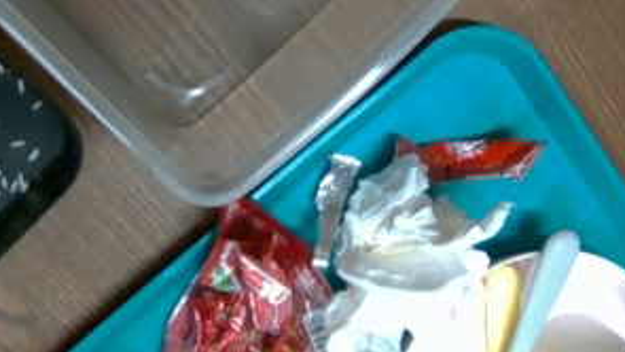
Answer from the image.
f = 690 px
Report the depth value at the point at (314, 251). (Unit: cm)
around 35.1 centimeters
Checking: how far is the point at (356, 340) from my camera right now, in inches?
around 13.8 inches
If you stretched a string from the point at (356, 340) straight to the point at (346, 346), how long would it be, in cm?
around 0.7 centimeters
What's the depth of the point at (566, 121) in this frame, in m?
around 0.388 meters
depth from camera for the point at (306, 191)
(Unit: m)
around 0.365 meters
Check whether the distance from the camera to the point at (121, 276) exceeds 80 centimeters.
no
